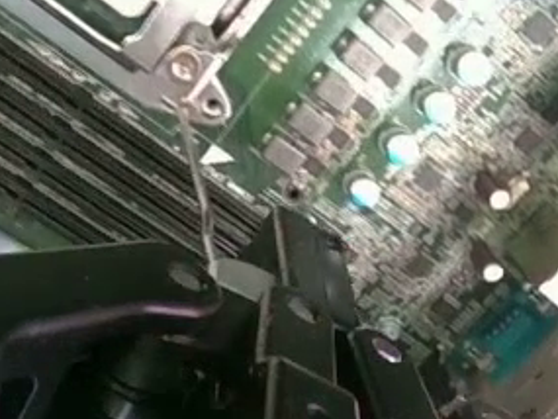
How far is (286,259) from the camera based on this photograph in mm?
143

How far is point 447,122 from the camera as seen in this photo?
0.214 metres

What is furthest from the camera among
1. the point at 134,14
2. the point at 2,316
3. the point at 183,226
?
the point at 183,226

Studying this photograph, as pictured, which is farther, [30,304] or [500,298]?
[500,298]

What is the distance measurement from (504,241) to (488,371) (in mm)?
41

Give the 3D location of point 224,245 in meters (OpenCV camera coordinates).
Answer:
(-0.016, 0.011, 0.223)

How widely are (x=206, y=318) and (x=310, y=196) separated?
0.117 metres

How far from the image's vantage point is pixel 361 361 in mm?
118

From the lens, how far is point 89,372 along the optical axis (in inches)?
4.08

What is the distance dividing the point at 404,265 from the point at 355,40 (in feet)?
0.225

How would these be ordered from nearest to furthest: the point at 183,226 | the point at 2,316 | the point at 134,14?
1. the point at 2,316
2. the point at 134,14
3. the point at 183,226

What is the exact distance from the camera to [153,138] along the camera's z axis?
0.211 metres

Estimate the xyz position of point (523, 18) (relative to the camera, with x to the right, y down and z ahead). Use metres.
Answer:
(0.062, -0.048, 0.206)

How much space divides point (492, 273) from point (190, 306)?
135 mm

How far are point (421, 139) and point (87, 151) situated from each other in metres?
0.091

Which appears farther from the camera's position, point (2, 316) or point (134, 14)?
point (134, 14)

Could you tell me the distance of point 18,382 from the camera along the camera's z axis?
0.089 meters

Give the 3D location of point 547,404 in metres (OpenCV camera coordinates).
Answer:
(0.074, 0.054, 0.212)

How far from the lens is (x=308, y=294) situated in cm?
13.4

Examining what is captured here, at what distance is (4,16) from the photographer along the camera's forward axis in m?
0.197

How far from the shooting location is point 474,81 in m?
0.203

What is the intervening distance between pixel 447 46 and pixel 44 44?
0.103m
